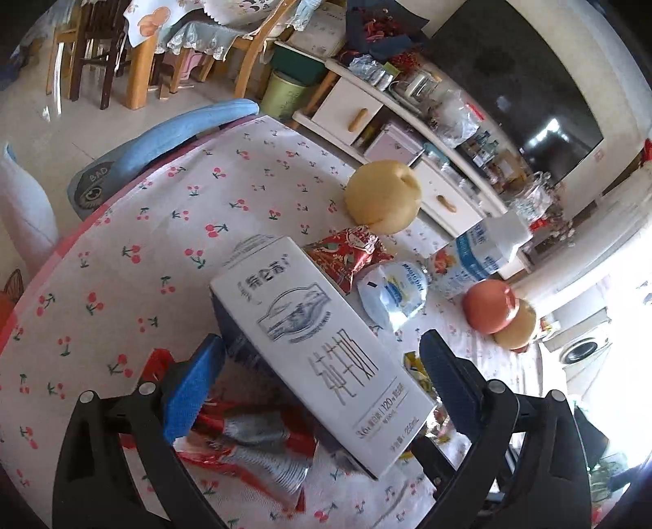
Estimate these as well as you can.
The z-distance from the camera to point (402, 233) is 308 mm.
Depth comparison of point (393, 134) and point (214, 234): the farther is point (393, 134).
From the lens, point (351, 191) is about 246 mm away.
Looking through the camera, point (457, 441) is about 180 mm away.
Looking at point (144, 281) and point (186, 172), the camera sits closer to point (144, 281).
The distance of point (402, 233) from point (457, 441) is about 258 mm.
